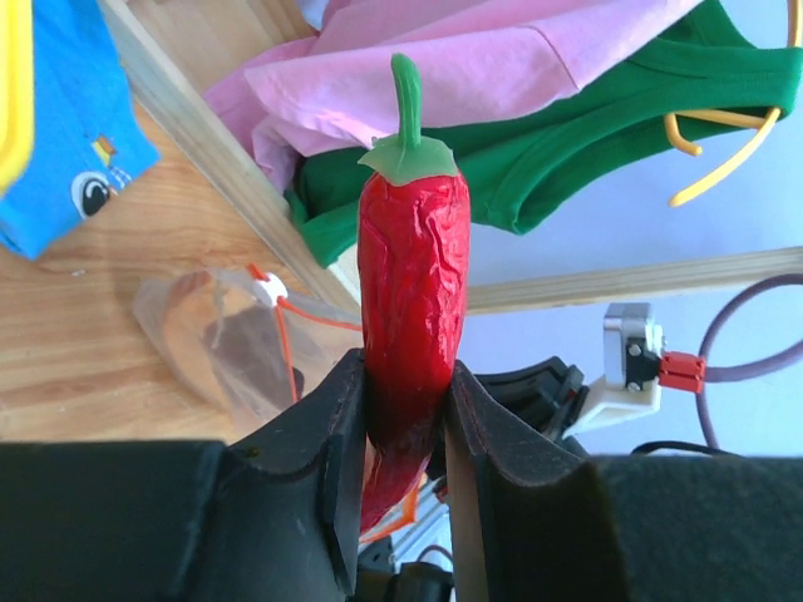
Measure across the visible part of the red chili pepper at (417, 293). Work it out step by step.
Real span: about 2.4 cm
Edge pixels: (361, 292), (465, 295)
Span in pixels = sqrt((465 - 361)^2 + (295 - 292)^2) = 104 px
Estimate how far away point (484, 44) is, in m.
0.277
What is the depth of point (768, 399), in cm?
65.5
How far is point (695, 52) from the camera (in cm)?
32.1
